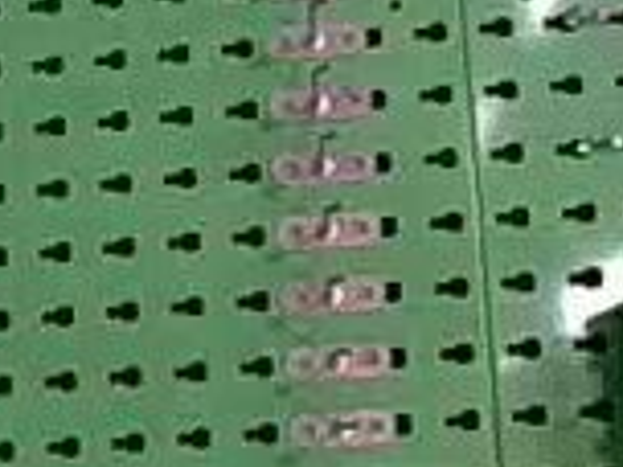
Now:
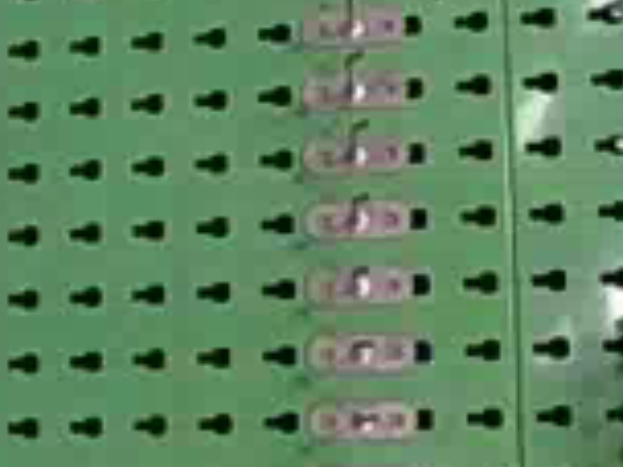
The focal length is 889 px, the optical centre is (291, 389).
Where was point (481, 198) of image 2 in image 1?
[448, 204]
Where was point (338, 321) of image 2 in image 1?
[312, 331]
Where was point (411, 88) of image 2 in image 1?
[375, 98]
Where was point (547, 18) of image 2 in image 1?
[504, 27]
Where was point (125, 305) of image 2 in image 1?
[98, 323]
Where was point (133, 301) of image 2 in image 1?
[106, 318]
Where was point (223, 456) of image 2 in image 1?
out of view
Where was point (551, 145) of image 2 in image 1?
[513, 151]
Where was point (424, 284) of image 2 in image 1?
[396, 292]
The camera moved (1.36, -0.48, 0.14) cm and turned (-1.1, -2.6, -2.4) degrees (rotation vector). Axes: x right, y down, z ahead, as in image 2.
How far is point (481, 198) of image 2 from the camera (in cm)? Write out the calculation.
Match in image 1: (448, 204)
Lens distortion: small
With the camera's turn undone = (448, 204) rotated by (1.1, 2.6, 2.4) degrees = (499, 192)
Disparity in x = 499 - 481 = 18 px
Pixels from centre = 499 - 291 = 208 px
Depth = (focal length · move right - pixels from centre · move ahead) / disparity = (889 · 1.36 - 208 · 0.14) / 18 = (1209.04 - 29.12) / 18 = 1179.92 / 18 = 65.6 cm
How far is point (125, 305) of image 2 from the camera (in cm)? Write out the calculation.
Match in image 1: (98, 323)
Lens distortion: small
With the camera's turn undone = (98, 323) rotated by (1.1, 2.6, 2.4) degrees = (143, 299)
Disparity in x = 143 - 125 = 18 px
Pixels from centre = 143 - 291 = -148 px
Depth = (focal length · move right - pixels from centre · move ahead) / disparity = (889 · 1.36 - (-148) · 0.14) / 18 = (1209.04 - (-20.72)) / 18 = 1229.76 / 18 = 68.3 cm
